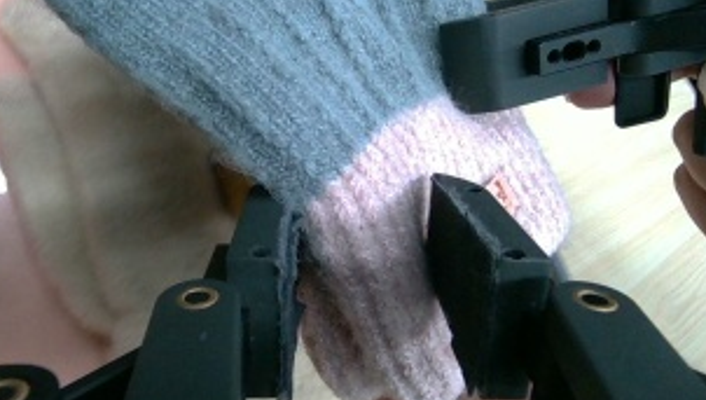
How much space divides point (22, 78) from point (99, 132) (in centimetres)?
3.5

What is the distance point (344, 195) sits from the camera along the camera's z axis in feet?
0.30

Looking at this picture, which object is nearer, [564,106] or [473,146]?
[473,146]

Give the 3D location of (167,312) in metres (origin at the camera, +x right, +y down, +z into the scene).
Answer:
(-0.024, 0.014, 0.064)

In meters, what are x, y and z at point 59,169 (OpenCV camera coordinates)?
(-0.114, -0.012, 0.189)

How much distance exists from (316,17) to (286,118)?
0.02m

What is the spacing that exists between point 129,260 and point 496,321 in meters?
0.16

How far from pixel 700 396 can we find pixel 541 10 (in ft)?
0.32

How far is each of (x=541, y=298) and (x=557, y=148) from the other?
35.7 centimetres

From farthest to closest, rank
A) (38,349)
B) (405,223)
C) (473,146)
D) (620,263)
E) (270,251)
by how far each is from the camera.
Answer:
(620,263), (38,349), (473,146), (405,223), (270,251)

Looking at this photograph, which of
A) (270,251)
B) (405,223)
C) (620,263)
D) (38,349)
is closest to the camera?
(270,251)

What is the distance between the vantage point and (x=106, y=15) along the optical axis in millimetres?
74

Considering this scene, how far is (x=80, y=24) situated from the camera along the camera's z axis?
0.07 metres

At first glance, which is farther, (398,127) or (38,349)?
(38,349)

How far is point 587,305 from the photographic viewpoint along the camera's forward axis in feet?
0.23

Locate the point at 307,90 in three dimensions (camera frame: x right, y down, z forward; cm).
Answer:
(-0.8, -2.0, 9.0)

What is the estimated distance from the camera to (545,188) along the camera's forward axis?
5.73 inches

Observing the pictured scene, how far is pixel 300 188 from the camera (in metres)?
0.09

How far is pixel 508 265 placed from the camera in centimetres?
7.1

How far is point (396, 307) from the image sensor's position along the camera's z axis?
3.71 inches

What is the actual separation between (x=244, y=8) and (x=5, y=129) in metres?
0.15

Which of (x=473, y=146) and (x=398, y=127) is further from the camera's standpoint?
(x=473, y=146)

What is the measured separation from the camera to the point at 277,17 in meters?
0.09
